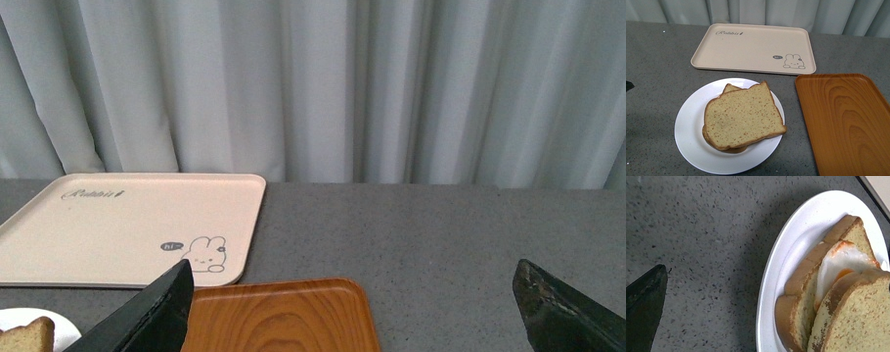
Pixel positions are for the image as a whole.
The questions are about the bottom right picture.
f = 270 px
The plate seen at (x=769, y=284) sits 4.0 inches from the gripper's fingertips.
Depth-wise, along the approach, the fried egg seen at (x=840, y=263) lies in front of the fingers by 4.8 inches.
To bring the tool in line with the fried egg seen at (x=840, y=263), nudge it right.
